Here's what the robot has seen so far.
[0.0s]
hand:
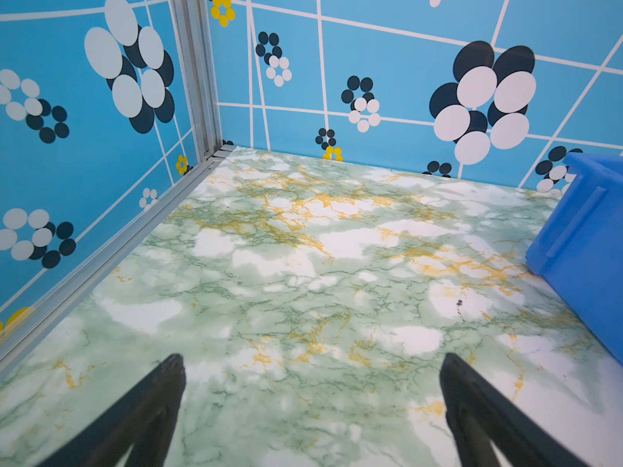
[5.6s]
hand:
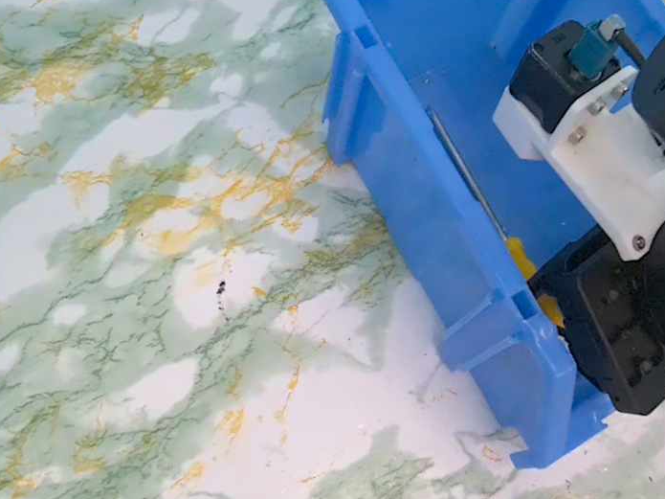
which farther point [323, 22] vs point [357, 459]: point [323, 22]
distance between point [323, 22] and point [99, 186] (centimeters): 18
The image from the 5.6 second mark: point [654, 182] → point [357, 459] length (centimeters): 19
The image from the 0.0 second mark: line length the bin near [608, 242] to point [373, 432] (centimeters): 23
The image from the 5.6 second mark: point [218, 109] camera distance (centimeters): 40
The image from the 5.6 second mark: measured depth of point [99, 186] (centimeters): 37
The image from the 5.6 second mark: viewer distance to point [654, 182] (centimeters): 27
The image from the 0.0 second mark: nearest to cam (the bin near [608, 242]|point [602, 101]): bin near [608, 242]
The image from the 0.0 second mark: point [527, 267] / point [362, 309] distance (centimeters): 20
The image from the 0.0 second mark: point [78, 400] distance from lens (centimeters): 17
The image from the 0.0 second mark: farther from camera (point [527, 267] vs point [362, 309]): point [527, 267]
